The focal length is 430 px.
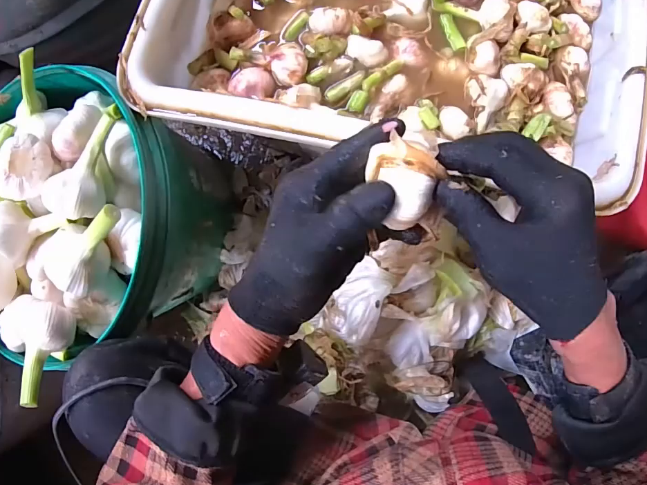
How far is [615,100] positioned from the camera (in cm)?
32.8

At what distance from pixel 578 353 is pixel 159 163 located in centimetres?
35.4

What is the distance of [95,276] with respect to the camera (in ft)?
1.10

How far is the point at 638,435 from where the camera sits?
205mm

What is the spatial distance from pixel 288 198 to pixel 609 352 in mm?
214

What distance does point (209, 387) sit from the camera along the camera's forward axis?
0.25m

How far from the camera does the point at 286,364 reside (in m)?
0.30

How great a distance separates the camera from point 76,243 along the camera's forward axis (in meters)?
0.31

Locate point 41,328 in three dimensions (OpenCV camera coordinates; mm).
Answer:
(-250, 72, 308)

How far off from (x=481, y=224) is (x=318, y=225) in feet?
0.29

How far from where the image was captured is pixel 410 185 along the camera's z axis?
0.750ft

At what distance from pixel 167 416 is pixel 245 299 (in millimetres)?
95

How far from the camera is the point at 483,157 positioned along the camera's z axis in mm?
215

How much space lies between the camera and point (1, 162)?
0.29 m

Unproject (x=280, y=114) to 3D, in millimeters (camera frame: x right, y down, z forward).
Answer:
(-36, -104, 335)

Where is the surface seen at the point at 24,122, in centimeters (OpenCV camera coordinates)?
(-29.6, -11.9, 32.9)
